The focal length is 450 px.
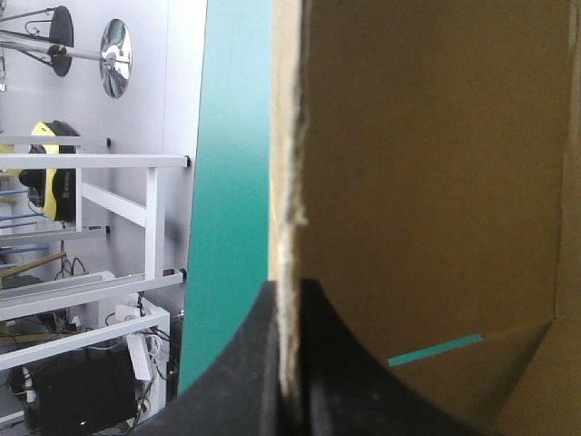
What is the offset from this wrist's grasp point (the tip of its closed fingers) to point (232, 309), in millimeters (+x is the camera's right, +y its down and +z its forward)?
(-58, 87, 350)

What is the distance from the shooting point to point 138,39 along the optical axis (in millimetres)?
1887

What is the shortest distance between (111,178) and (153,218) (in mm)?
638

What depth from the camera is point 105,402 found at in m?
1.891

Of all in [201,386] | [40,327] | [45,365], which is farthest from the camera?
[40,327]

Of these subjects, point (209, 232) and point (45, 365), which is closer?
point (209, 232)

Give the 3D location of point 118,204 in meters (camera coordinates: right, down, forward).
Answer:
(-0.726, 0.040, 1.946)

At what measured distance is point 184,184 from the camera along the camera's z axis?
168.6 centimetres

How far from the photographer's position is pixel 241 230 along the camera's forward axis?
0.449m

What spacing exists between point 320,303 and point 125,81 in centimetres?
209.8

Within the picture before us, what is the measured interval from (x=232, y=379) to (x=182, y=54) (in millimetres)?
1715

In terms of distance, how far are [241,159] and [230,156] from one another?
0.065 feet

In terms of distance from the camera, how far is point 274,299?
0.103 m

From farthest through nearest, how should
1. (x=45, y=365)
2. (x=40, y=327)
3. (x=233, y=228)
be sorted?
(x=40, y=327) → (x=45, y=365) → (x=233, y=228)

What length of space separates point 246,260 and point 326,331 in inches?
14.33

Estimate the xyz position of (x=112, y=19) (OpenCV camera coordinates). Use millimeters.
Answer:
(-785, -793, 2038)

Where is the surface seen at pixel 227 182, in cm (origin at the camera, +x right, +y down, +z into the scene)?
(-6.1, -1.4, 46.1)

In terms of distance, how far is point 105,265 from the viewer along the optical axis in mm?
2297

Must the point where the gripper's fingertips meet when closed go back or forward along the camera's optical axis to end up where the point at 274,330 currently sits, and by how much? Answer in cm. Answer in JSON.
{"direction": "back", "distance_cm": 3.0}

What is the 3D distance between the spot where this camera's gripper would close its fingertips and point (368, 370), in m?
0.047

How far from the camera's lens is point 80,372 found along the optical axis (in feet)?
5.986

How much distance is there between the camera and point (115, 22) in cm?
202.5

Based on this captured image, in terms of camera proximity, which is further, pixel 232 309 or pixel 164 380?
pixel 164 380

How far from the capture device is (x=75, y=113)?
8.041ft

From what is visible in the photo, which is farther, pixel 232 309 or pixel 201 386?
pixel 232 309

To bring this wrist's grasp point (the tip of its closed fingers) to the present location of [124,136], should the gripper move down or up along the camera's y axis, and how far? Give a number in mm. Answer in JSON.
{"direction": "up", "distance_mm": 299}

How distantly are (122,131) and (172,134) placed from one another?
1.427 ft
